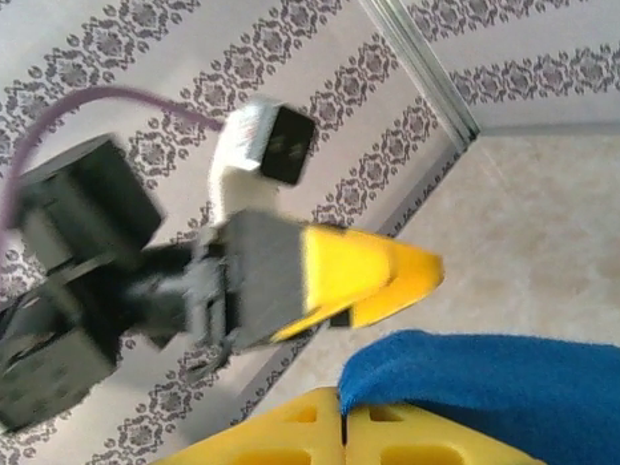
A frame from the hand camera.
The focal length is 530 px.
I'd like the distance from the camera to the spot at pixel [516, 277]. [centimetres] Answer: 59.9 centimetres or so.
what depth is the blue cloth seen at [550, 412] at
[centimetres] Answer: It's roughly 8.8 centimetres from the lens.
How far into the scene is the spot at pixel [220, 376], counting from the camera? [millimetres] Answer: Close to 803 millimetres.
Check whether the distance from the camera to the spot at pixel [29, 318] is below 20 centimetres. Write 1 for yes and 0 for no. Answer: 0
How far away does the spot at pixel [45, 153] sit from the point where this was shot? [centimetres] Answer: Approximately 65.4 centimetres.
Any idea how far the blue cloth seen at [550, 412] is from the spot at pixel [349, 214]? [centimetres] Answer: Looks like 78.3 centimetres.
